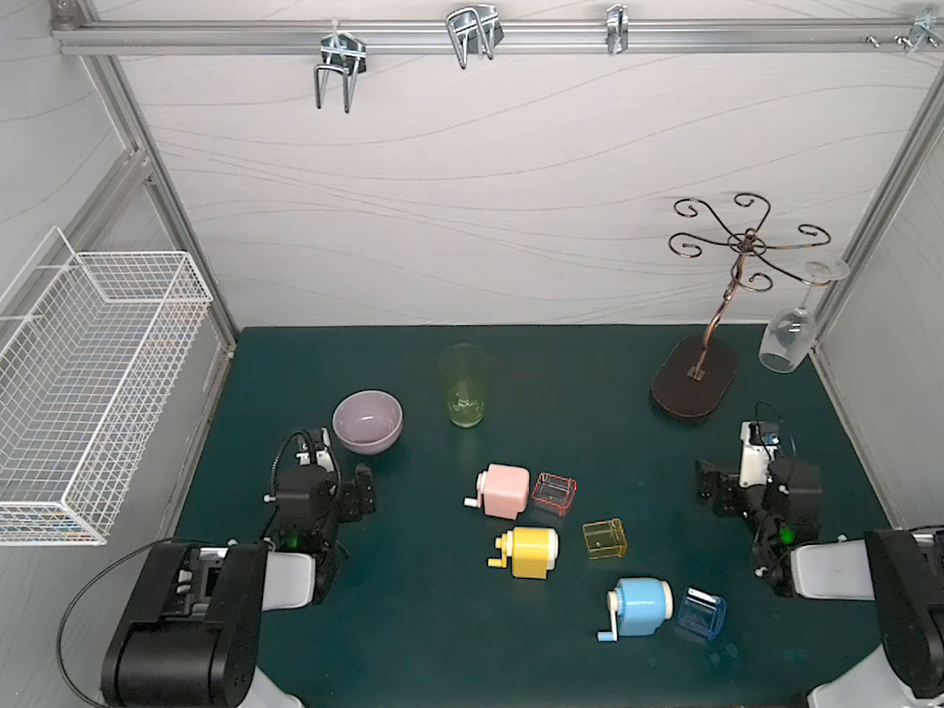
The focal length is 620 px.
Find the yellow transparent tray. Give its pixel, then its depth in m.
(610, 536), 0.966 m
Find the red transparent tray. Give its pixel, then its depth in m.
(556, 498), 0.995 m
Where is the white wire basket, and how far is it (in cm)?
(80, 363), 75.6 cm
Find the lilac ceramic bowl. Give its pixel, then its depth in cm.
(369, 421), 104.7 cm
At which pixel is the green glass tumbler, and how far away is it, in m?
(465, 381), 1.002 m
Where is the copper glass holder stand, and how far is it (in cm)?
(698, 373), 114.4 cm
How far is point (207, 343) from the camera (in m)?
1.224
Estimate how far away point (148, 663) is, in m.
0.452
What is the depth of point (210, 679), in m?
0.448
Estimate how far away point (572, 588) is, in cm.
93.2
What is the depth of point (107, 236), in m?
0.838
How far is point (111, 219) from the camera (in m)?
0.844
